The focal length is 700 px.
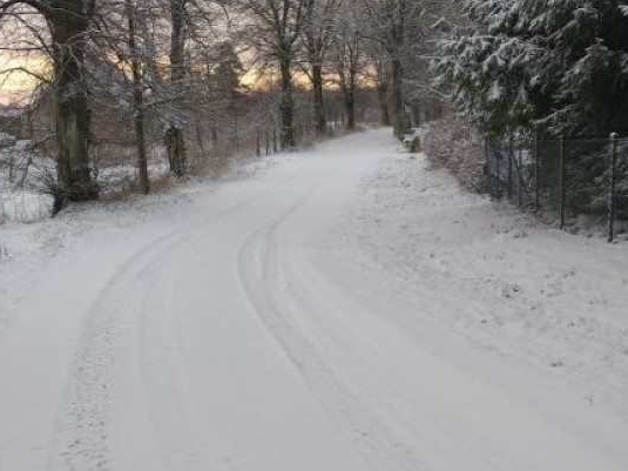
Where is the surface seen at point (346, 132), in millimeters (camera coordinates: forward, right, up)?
(58627, 2693, 8595)

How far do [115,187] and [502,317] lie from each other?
14.8 meters

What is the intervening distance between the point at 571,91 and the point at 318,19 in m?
36.2

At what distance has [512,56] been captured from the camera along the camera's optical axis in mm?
13087

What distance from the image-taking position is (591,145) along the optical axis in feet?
42.3

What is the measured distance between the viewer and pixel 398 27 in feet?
160

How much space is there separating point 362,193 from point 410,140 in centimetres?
1769

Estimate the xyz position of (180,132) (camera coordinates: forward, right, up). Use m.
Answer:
(23.83, -4.60, 3.54)

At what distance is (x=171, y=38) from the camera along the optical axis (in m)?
21.2

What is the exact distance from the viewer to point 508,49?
13.2 m

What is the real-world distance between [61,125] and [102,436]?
1428cm

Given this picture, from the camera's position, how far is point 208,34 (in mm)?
20706

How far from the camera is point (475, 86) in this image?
13787 mm

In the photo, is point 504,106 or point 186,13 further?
point 186,13

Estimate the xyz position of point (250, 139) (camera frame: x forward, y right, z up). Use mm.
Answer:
(49341, -4507, 6795)

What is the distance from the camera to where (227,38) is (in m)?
23.1

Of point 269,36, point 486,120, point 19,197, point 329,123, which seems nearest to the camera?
point 486,120

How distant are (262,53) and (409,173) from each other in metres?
19.3

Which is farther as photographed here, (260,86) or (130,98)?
(260,86)

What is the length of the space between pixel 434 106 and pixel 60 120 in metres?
44.3

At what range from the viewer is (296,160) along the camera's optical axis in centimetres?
3613

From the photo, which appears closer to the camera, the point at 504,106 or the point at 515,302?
the point at 515,302

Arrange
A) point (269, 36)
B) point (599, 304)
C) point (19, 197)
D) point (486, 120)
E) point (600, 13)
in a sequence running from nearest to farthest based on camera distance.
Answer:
1. point (599, 304)
2. point (600, 13)
3. point (486, 120)
4. point (19, 197)
5. point (269, 36)
